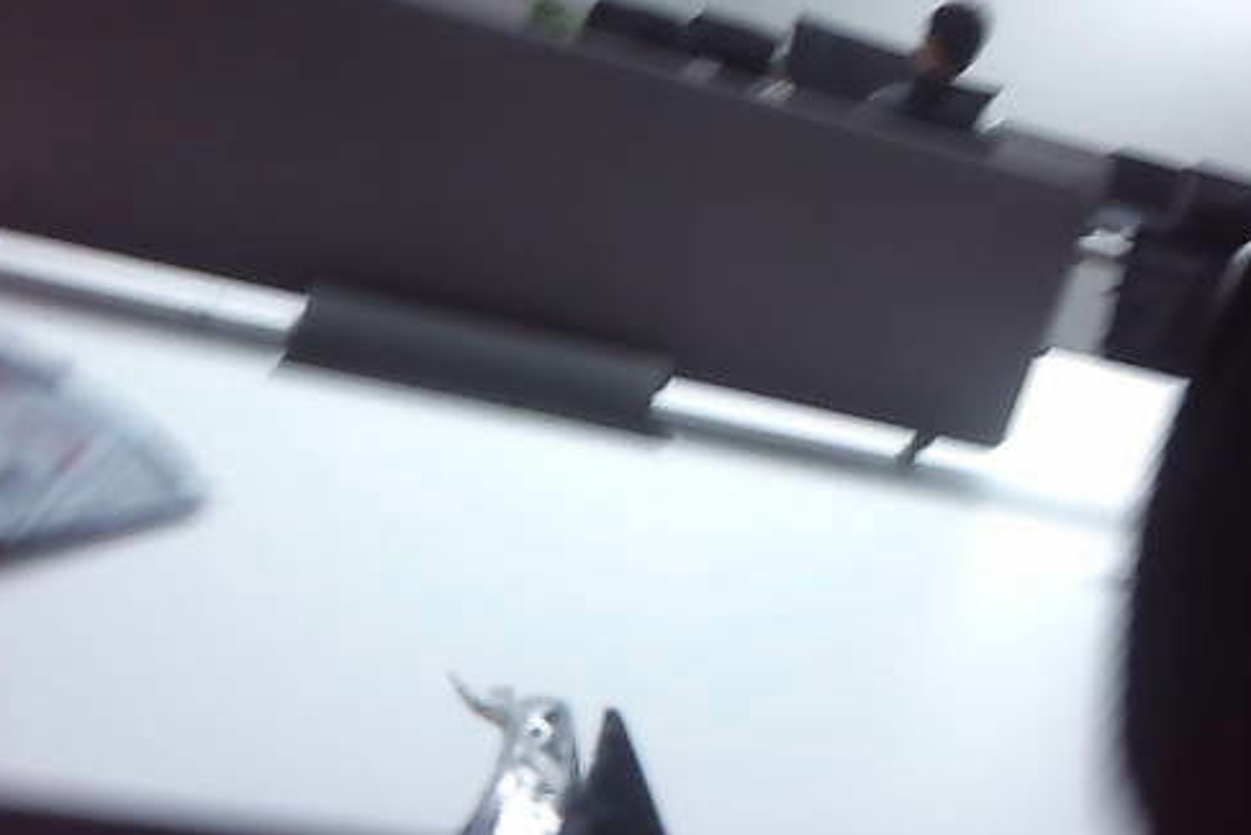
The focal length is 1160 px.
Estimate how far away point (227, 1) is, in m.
1.122
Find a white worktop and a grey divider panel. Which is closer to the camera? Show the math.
White worktop: at (694, 623), depth ~ 83.2 cm
Grey divider panel: at (491, 209), depth ~ 121.2 cm
Depths: 83.2 < 121.2
Answer: white worktop
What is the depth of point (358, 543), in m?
0.815
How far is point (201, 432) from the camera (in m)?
0.906
